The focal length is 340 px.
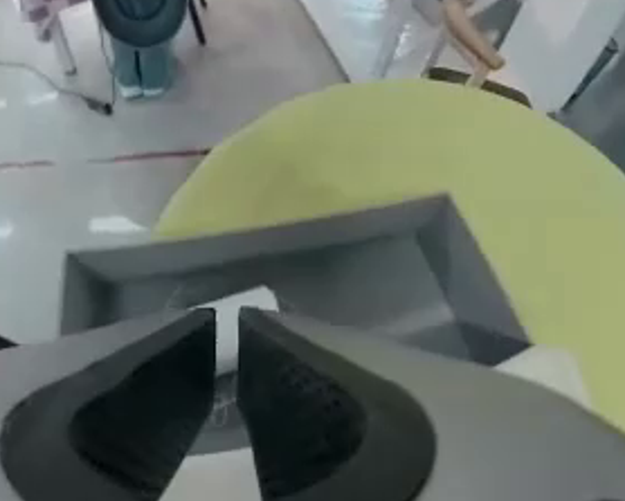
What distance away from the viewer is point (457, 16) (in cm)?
57.7

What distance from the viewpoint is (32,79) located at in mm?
1094

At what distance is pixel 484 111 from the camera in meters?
0.391

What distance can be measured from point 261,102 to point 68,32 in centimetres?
122.4

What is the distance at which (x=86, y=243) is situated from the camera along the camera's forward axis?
3.093 ft

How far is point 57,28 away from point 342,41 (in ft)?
4.286

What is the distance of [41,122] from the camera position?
1037 mm

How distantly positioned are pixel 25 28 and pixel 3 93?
619 millimetres

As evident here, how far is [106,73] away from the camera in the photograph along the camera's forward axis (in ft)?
3.984

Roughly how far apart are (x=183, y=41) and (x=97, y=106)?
61.8 cm

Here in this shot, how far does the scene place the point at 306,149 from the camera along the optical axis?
1.018ft

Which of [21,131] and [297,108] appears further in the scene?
[21,131]

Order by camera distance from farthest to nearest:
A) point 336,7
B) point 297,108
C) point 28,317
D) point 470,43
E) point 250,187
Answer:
point 336,7 → point 28,317 → point 470,43 → point 297,108 → point 250,187

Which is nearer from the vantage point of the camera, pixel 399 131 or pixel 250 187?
pixel 250 187

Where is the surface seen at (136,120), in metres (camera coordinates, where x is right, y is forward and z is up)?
(-0.704, 1.158, 0.500)

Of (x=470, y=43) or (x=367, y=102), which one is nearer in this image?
(x=367, y=102)

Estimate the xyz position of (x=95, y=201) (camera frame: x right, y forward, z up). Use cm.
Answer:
(-73.1, 99.8, 13.3)

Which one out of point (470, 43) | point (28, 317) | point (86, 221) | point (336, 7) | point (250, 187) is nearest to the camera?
point (250, 187)

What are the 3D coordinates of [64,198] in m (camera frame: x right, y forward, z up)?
(-0.849, 0.967, 0.132)

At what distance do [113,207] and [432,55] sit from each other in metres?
1.132

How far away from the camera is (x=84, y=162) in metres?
1.033

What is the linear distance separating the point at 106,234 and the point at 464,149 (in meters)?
1.027

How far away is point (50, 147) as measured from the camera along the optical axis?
1016 mm
